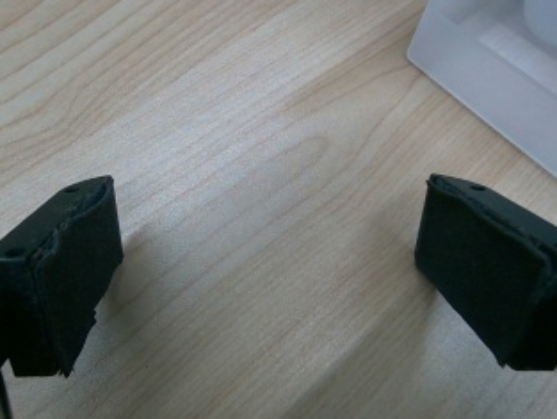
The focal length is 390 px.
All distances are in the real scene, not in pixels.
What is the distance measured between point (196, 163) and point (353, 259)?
5.2 centimetres

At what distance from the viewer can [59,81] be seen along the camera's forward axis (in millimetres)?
120

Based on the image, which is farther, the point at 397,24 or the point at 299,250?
the point at 397,24

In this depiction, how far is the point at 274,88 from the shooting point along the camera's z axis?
0.127 m

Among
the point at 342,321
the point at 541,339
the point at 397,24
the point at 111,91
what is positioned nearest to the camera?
the point at 541,339

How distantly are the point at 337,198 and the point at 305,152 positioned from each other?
17mm

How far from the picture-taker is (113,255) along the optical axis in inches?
3.45

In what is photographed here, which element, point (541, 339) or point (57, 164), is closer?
point (541, 339)

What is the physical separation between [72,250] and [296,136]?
0.243ft

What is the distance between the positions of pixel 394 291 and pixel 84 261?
75 mm

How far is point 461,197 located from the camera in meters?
0.083

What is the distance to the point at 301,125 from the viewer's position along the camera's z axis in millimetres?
121

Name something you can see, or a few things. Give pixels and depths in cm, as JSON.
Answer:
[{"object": "box", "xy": [527, 75], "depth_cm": 11.2}]

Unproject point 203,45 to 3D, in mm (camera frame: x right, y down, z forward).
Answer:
(-26, -57, 132)

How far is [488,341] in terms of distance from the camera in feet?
0.257

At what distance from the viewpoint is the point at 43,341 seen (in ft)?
0.201

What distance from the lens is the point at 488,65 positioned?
0.384 feet

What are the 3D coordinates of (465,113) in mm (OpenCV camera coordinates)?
(60, -31, 130)
